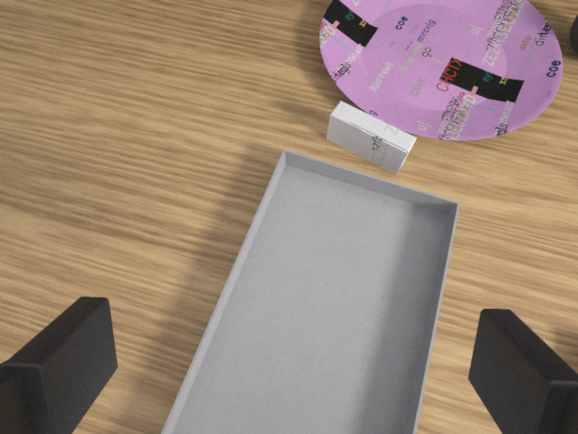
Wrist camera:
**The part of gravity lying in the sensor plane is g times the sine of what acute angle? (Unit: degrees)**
Roughly 23°

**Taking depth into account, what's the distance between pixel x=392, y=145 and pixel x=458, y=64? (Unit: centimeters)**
Roughly 13cm

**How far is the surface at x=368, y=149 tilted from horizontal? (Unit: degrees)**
Roughly 90°

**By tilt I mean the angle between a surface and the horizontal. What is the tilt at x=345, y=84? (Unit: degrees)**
Roughly 21°

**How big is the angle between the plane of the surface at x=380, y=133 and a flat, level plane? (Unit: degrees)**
Roughly 1°

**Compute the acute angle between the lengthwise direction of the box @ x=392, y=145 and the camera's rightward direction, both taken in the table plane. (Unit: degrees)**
Roughly 33°

